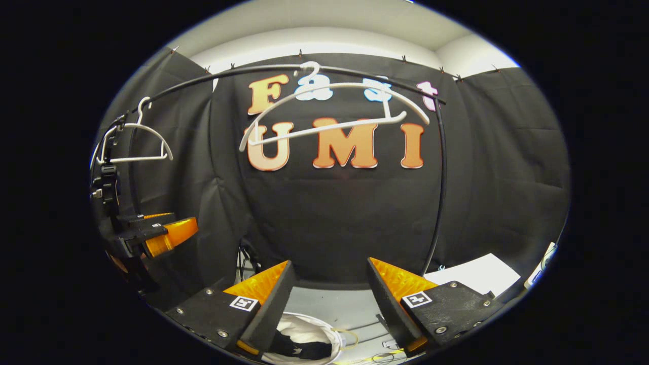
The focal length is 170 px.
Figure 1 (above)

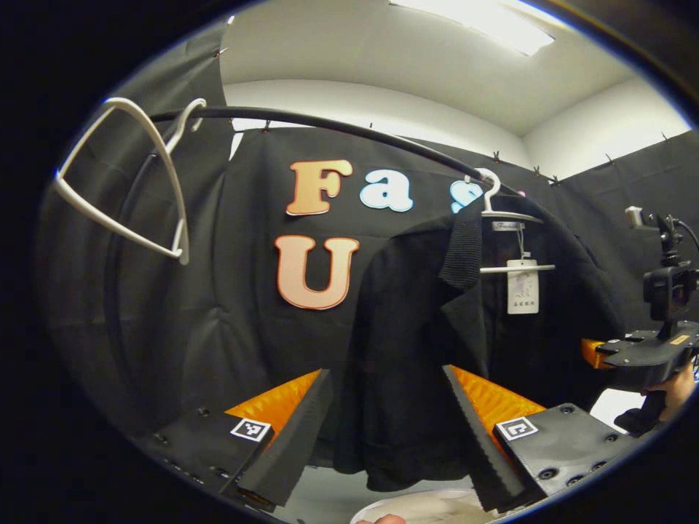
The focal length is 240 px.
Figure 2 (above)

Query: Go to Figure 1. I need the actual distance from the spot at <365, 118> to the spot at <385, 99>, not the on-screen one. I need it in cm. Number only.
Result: 76.9
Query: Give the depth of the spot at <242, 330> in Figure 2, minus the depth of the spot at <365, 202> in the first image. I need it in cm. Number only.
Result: -13.0
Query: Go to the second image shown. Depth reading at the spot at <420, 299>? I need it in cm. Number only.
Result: 28.2
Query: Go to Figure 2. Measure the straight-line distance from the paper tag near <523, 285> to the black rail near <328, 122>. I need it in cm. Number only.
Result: 34.7
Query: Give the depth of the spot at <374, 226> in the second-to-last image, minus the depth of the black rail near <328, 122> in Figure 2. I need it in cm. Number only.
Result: 73.3
